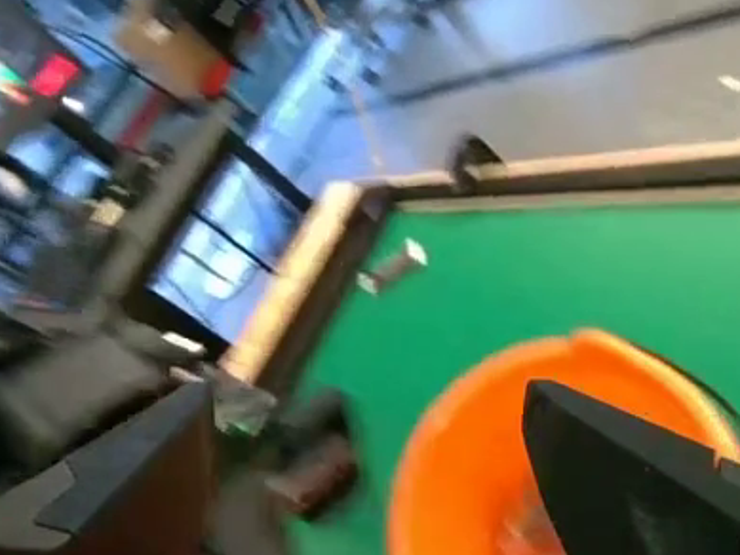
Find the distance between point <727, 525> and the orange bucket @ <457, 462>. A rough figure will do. The distance is about 30 cm.
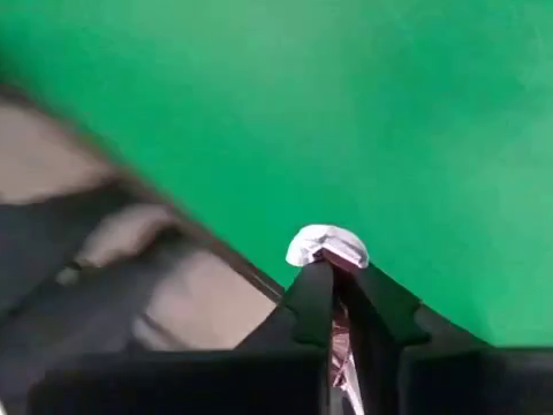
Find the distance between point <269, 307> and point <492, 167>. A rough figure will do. The distance is about 17 cm.
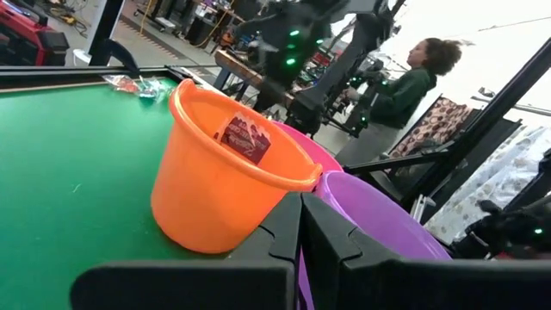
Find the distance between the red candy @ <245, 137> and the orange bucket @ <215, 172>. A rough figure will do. The distance is about 14 cm.
